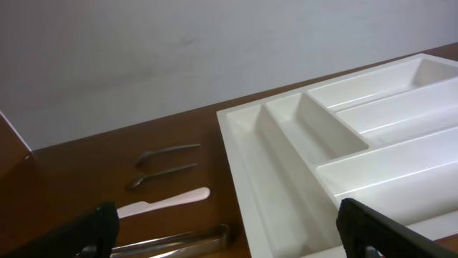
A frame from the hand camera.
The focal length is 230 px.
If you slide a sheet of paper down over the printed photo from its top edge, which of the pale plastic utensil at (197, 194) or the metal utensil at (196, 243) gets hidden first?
The pale plastic utensil.
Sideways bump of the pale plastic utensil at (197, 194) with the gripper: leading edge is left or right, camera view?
Left.
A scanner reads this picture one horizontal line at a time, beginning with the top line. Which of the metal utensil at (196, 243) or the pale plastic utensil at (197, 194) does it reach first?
The pale plastic utensil.
